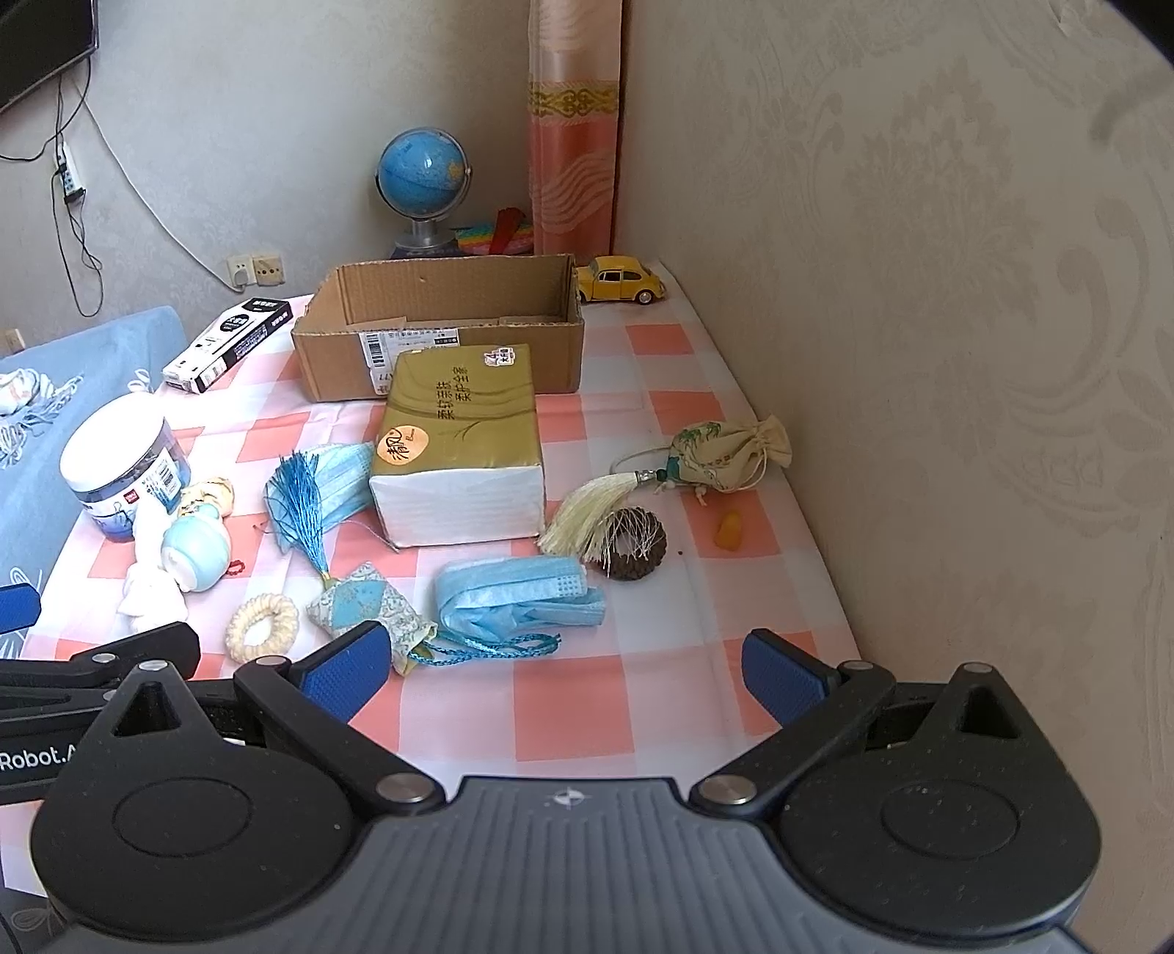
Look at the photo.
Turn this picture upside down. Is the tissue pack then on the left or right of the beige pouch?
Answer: right
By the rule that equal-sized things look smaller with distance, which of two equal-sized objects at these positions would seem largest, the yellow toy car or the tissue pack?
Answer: the tissue pack
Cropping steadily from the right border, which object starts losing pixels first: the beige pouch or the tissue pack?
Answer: the beige pouch
